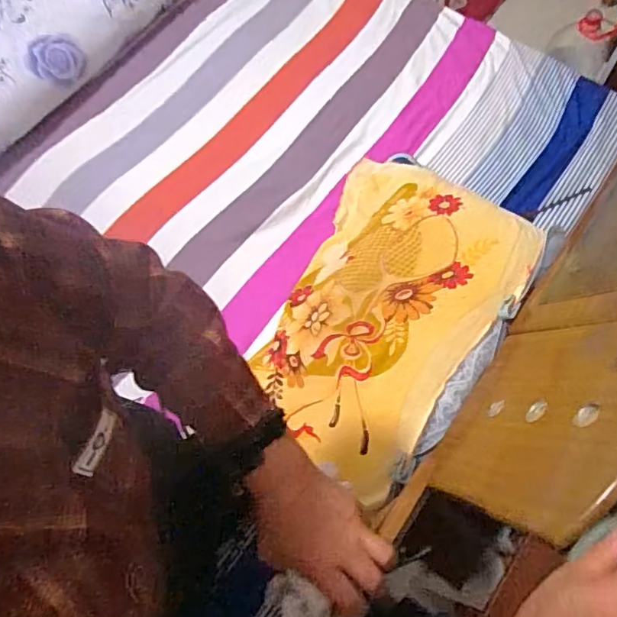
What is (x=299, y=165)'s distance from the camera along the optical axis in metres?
1.222

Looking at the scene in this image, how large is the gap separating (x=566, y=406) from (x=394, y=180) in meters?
0.634

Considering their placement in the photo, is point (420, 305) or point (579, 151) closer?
point (420, 305)

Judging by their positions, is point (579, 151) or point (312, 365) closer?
point (312, 365)

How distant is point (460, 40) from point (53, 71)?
100.0cm

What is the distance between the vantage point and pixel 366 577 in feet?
1.428

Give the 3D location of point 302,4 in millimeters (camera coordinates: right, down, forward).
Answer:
(-16, -840, 1441)

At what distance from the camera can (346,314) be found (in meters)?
0.934

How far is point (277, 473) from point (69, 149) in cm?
111.8

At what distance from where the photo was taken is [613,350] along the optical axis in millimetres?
642

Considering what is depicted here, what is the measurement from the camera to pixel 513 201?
45.47 inches

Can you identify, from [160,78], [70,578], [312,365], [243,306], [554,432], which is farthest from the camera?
[160,78]

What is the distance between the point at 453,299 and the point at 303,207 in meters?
0.410

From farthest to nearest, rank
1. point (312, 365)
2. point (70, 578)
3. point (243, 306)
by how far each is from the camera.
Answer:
point (243, 306) → point (312, 365) → point (70, 578)

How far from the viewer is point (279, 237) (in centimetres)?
113.2

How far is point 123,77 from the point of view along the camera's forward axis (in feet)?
4.251

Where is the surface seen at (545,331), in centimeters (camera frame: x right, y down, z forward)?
(37.0, 3.5, 81.5)

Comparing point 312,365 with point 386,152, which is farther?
point 386,152

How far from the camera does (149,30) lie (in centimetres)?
130.7

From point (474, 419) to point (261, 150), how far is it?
31.22 inches

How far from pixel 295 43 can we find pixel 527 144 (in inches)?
25.54

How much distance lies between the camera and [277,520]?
1.476 feet

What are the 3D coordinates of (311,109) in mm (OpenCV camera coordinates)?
(7, -488, 1283)
